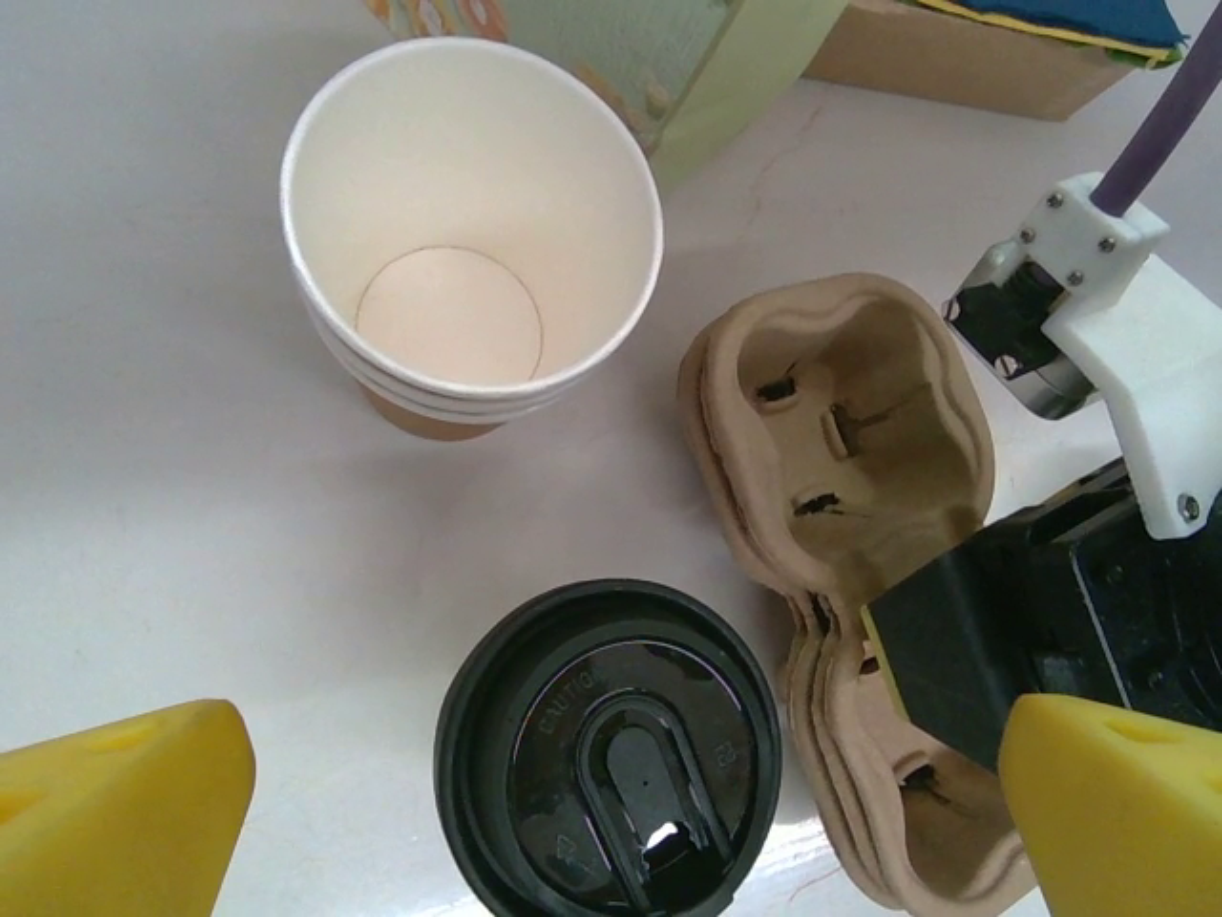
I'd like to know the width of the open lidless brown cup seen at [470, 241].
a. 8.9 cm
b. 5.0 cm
a.
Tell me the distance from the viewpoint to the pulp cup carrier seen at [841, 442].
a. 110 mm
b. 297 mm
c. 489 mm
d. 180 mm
b.
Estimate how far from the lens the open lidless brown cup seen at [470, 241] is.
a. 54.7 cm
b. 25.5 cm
b.
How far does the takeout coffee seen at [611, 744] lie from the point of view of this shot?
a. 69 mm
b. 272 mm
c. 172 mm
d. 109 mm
c.
